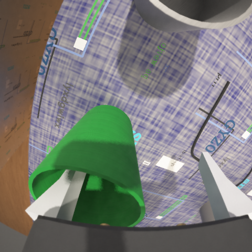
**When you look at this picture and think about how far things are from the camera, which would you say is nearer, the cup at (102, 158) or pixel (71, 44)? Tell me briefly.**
The cup at (102, 158), I think.

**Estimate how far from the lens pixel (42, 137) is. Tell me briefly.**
Roughly 8.2 inches.

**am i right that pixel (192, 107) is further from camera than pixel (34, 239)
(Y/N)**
Y

